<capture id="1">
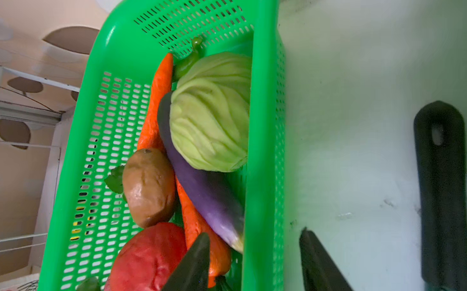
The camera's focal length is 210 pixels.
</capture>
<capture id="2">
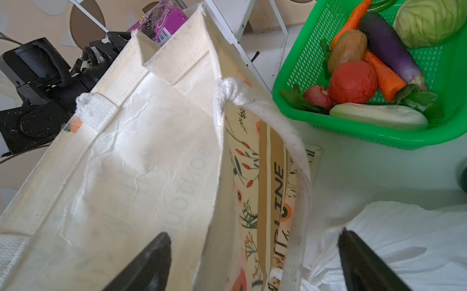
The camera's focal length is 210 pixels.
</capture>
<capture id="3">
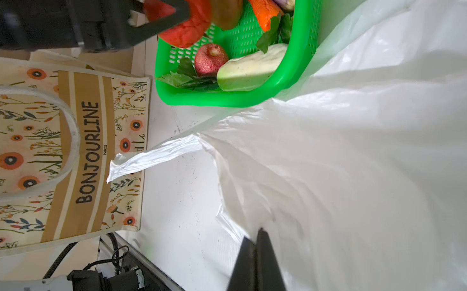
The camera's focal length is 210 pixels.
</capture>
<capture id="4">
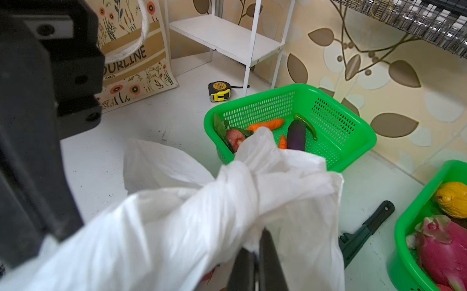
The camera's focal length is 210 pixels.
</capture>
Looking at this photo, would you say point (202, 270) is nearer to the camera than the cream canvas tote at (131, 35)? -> Yes.
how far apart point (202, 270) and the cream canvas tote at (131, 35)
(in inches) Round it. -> 22 in.
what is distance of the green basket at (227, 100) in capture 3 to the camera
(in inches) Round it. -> 9 in.
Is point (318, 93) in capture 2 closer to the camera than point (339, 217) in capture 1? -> No.
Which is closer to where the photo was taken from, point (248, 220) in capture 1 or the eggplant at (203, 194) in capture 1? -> Point (248, 220) in capture 1.
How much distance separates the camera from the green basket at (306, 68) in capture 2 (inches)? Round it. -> 15 in.
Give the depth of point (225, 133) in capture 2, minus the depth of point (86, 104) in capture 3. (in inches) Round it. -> -14 in.
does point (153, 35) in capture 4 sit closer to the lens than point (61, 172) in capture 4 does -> No.
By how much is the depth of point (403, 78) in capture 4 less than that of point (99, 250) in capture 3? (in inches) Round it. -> 10 in.
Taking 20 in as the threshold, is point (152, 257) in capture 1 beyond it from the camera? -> No.
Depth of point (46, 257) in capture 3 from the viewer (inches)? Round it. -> 26 in.
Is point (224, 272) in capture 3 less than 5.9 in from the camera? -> Yes.
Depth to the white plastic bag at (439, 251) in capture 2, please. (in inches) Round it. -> 9 in.
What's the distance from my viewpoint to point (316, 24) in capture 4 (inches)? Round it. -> 23 in.
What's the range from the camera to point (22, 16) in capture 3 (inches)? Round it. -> 7 in.
